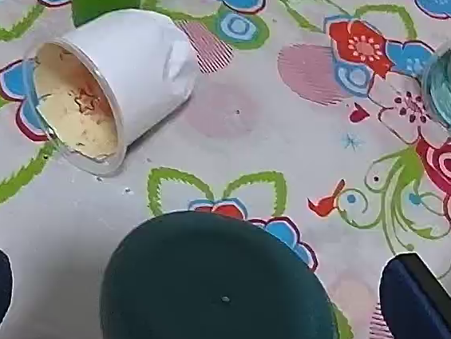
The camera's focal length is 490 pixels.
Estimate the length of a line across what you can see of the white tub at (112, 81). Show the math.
Real span ≈ 9.4 cm
Opposite edges: (53, 136), (168, 18)
Span in the image = sqrt((168 - 53)^2 + (136 - 18)^2) = 165 px
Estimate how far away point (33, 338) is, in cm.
19.8
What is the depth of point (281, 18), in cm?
38.4
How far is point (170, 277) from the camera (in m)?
0.115
